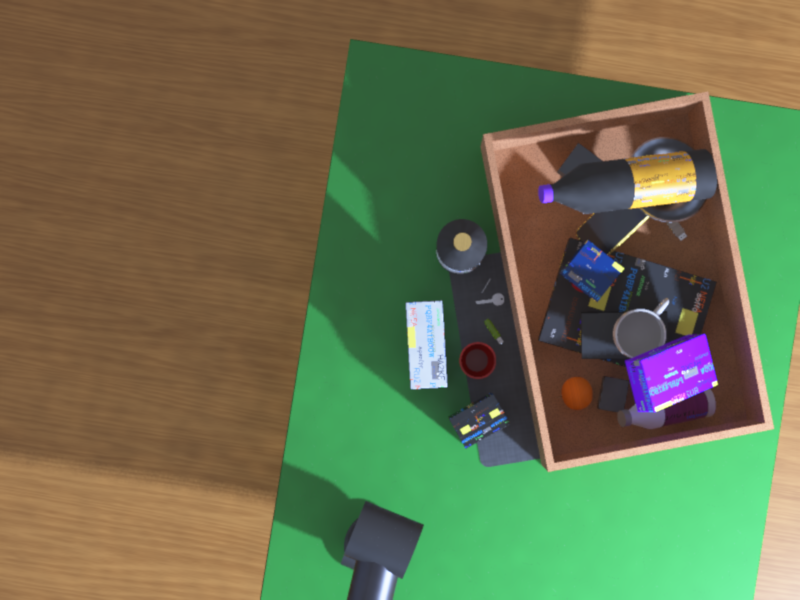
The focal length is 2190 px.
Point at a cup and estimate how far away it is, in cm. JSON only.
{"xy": [477, 360], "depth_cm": 403.0}
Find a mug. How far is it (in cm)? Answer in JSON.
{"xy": [640, 331], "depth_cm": 393.4}
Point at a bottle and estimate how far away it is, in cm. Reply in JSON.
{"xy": [461, 246], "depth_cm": 372.9}
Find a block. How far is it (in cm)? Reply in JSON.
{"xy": [612, 394], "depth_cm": 398.6}
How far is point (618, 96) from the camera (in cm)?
404.5
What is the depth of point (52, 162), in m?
4.738
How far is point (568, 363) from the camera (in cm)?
403.1
